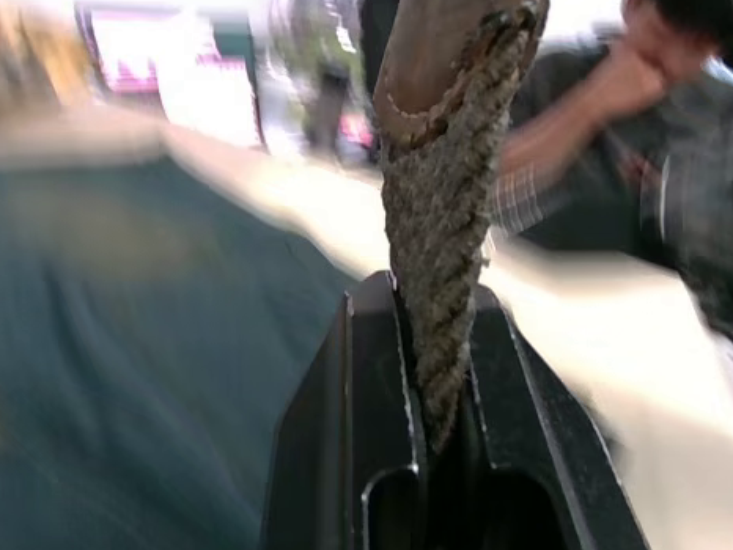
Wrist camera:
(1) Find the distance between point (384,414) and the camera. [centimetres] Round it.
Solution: 6
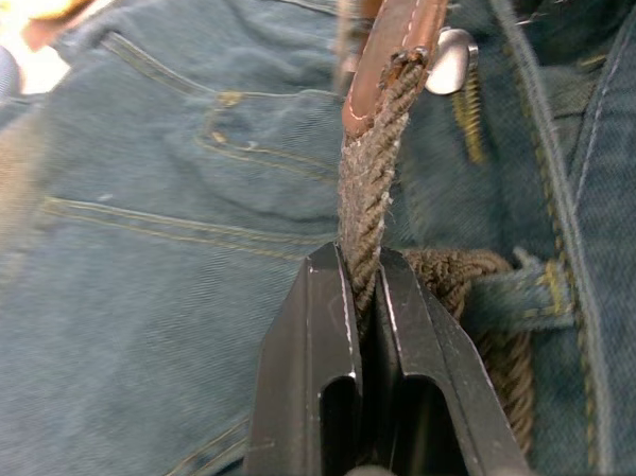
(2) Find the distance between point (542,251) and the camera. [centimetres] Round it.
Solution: 10
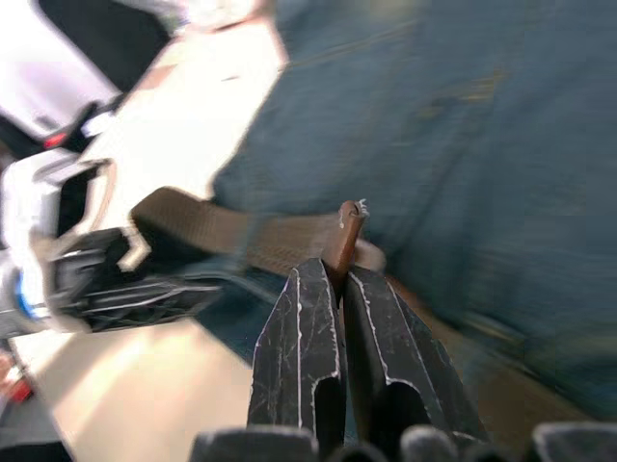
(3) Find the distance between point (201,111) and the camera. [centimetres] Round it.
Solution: 47
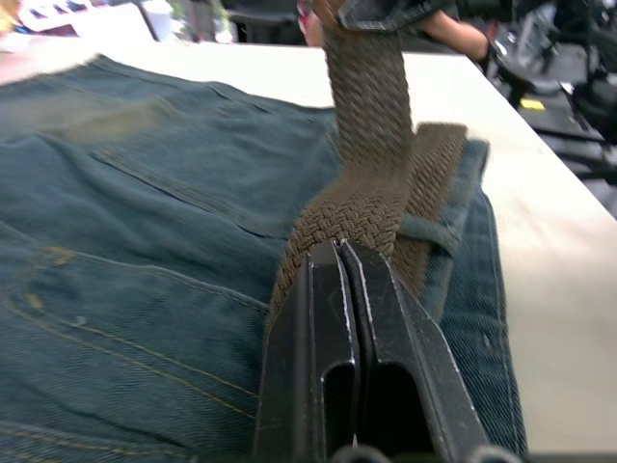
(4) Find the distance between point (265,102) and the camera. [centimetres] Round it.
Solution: 37
